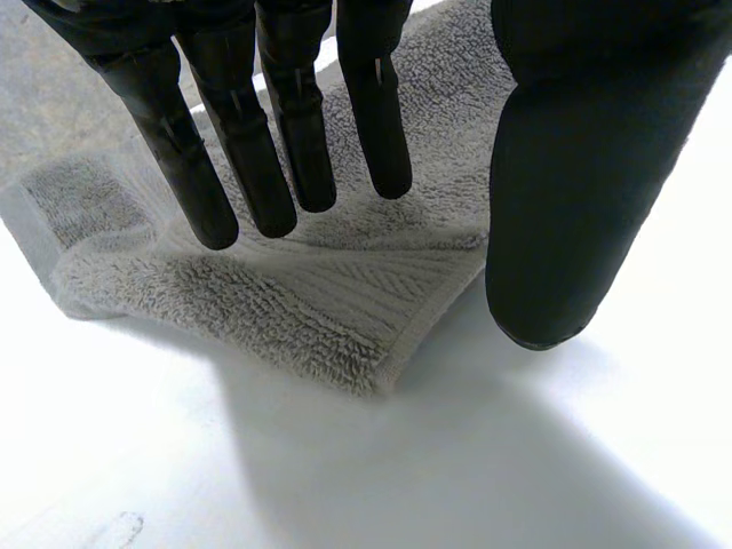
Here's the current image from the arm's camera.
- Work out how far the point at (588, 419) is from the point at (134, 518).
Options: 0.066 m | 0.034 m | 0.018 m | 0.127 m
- 0.127 m
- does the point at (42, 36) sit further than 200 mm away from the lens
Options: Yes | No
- Yes
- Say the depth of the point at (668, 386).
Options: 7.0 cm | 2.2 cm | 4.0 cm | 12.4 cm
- 12.4 cm
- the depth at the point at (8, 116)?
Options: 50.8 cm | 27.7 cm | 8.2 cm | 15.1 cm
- 50.8 cm
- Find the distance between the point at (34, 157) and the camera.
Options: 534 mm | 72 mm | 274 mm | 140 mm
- 534 mm
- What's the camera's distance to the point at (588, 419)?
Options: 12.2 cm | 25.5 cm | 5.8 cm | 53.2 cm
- 12.2 cm
